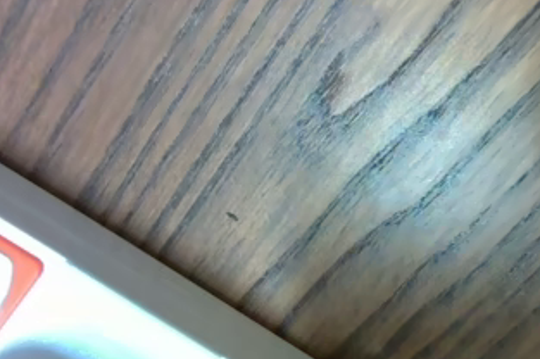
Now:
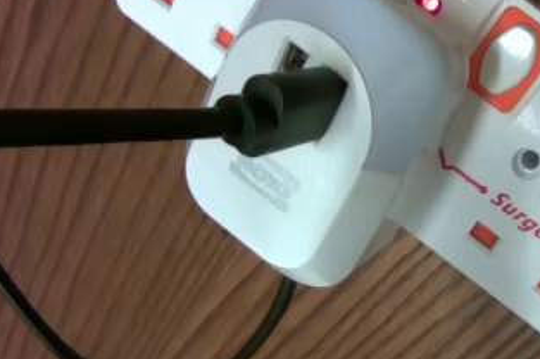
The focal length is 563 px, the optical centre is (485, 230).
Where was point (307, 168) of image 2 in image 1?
out of view
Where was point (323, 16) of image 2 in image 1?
out of view
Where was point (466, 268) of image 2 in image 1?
out of view
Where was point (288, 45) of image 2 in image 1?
out of view
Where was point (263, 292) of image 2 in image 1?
out of view
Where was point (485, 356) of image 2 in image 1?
out of view
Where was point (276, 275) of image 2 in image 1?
out of view
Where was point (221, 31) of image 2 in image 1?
out of view
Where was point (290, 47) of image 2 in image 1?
out of view
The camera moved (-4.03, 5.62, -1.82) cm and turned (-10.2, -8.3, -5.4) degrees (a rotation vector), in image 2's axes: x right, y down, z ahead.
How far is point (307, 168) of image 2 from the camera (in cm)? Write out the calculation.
In image 1: out of view, so can't triangulate
Estimated depth ≈ 11.1 cm
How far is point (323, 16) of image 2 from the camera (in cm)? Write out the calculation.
In image 1: out of view, so can't triangulate
Estimated depth ≈ 10.4 cm
